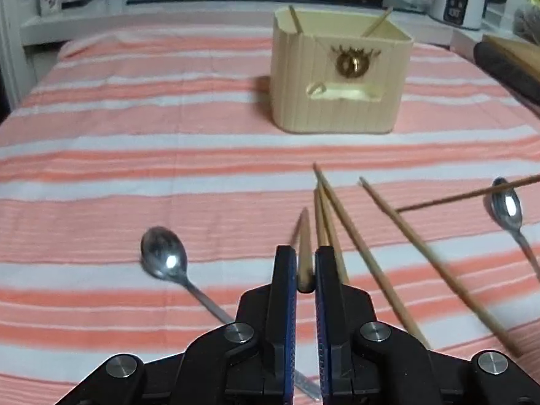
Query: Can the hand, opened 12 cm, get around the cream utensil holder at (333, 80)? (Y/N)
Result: N
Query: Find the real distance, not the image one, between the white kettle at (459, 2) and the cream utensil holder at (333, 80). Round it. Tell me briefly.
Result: Roughly 59 cm in a straight line.
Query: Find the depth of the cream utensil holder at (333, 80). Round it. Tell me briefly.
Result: Somewhere near 43 cm.
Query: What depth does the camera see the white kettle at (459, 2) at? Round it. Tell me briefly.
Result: About 80 cm.
